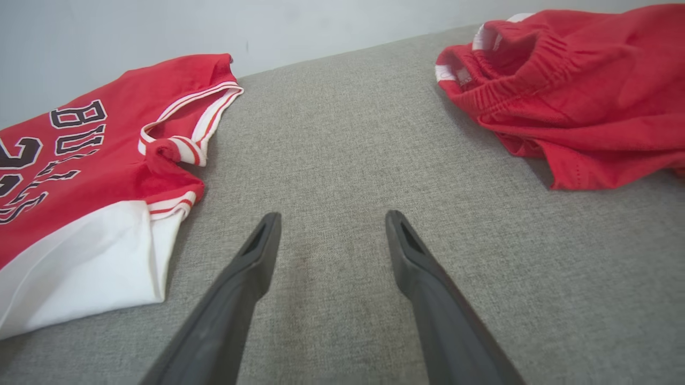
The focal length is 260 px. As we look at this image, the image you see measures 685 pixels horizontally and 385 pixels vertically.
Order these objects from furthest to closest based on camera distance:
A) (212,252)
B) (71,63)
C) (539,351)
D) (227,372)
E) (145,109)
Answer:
(71,63)
(145,109)
(212,252)
(539,351)
(227,372)

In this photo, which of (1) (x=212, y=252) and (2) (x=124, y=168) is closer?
(1) (x=212, y=252)

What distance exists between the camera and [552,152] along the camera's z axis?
131 millimetres

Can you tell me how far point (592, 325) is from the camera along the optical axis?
0.095 meters

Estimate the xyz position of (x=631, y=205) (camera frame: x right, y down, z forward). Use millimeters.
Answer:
(138, -4, 120)

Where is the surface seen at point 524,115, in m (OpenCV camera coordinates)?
(0.092, -0.050, 0.131)

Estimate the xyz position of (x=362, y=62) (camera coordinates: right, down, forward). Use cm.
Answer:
(2.1, -16.3, 28.0)

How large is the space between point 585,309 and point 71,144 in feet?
1.357

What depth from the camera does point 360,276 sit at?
12.3 cm

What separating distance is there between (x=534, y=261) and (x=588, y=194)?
0.051 m

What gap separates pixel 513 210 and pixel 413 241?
0.071m

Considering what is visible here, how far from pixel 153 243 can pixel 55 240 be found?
0.056 meters

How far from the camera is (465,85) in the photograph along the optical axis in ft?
0.630

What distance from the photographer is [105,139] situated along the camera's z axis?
24.7 centimetres

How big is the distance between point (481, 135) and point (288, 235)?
136mm

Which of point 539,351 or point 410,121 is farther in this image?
point 410,121

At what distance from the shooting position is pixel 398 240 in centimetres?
9.6

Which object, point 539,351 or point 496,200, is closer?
point 539,351

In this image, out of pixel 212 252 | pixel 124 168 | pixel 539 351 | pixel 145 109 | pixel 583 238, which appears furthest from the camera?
pixel 145 109

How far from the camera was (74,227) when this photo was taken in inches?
5.58

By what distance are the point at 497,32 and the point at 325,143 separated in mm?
130

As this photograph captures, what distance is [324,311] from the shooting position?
11.6 centimetres

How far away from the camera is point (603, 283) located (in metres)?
0.103
